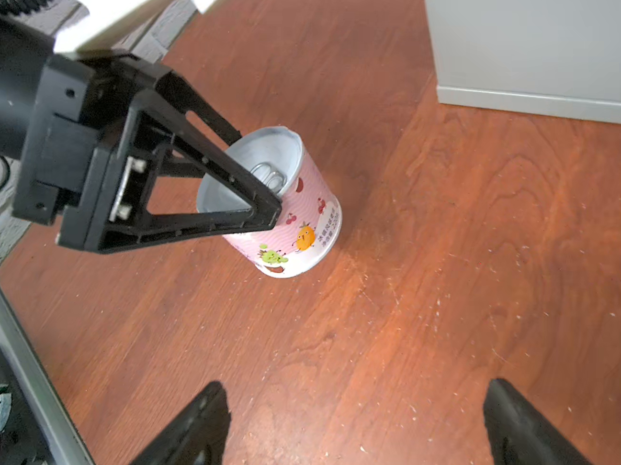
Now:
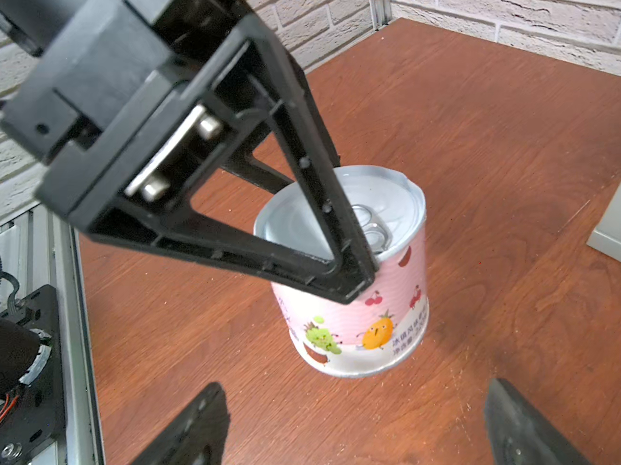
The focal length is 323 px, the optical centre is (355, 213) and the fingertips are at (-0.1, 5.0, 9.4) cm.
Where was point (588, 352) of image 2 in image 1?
[450, 191]
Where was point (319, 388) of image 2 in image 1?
[248, 317]
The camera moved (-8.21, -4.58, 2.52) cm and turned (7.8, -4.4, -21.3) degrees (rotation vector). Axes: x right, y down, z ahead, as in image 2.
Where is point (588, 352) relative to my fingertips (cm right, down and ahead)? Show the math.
Same point in image 1: (450, 191)
Lens distortion: small
Corrected for the turn = (450, 191) rotated by (-7.8, 4.4, 21.3) degrees = (471, 276)
Parallax in x = 471 − 588 = -117 px
Pixels from centre = 471 − 355 = 116 px
Depth = (focal length × move right − pixels from centre × move ahead) ÷ parallax = (323 × (-8.21) − 116 × 2.52) ÷ (-117) = (-2651.83 − 292.32) ÷ (-117) = -2944.15 ÷ (-117) = 25.2 cm
Right of the camera ≈ 18.4 cm
Down from the camera ≈ 10.1 cm
Offset = (right, down, depth) − fingertips = (18.4, 10.1, 25.2) − (-0.1, 5.0, 9.4) = (18.5, 5.1, 15.8) cm
Between the fingers? no
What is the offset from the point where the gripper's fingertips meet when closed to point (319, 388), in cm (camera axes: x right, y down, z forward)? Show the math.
Same point in image 1: (248, 317)
Lens distortion: small
Corrected for the turn = (248, 317) rotated by (-7.8, 4.4, 21.3) degrees = (231, 320)
Parallax in x = 231 − 319 = -88 px
Pixels from centre = 231 − 355 = -124 px
Depth = (focal length × move right − pixels from centre × move ahead) ÷ parallax = (323 × (-8.21) − (-124) × 2.52) ÷ (-88) = (-2651.83 − (-312.48)) ÷ (-88) = -2339.35 ÷ (-88) = 26.6 cm
Right of the camera ≈ -2.9 cm
Down from the camera ≈ 13.5 cm
Offset = (right, down, depth) − fingertips = (-2.9, 13.5, 26.6) − (-0.1, 5.0, 9.4) = (-2.8, 8.5, 17.2) cm
Between the fingers? no
